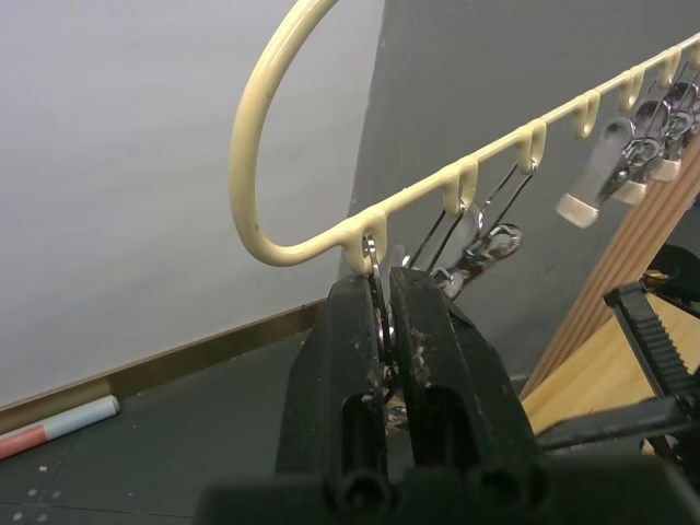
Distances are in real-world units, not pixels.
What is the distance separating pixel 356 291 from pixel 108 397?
3.399ft

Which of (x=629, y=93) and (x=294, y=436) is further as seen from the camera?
(x=629, y=93)

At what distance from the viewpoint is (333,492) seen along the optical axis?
0.05 meters

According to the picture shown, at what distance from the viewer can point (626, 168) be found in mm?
187

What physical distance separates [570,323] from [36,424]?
3.275 feet

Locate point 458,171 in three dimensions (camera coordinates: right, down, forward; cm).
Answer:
(2.8, -2.3, 11.4)

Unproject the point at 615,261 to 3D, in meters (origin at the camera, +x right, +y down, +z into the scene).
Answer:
(0.302, 0.004, 0.488)

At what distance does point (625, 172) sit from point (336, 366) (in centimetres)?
18.0

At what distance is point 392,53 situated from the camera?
85.9 cm

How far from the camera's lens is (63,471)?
82.1 centimetres

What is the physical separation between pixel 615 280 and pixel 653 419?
1.317 feet

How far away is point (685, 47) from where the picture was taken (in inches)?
7.14

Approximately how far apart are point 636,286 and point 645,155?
0.199 feet

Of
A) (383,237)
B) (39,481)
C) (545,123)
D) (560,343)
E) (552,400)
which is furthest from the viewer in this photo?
(39,481)

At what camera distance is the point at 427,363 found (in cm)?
6.7

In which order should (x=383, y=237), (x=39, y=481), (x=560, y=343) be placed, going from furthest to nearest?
(x=39, y=481)
(x=560, y=343)
(x=383, y=237)

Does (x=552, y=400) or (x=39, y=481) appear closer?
(x=552, y=400)

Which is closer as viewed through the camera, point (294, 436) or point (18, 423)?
point (294, 436)

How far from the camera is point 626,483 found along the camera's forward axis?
4.5cm

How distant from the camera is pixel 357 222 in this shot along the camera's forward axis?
98mm

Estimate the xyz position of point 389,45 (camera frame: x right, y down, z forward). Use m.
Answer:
(0.074, -0.429, 0.855)

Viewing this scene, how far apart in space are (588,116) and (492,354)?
0.502 feet

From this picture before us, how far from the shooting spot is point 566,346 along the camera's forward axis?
55.4 centimetres
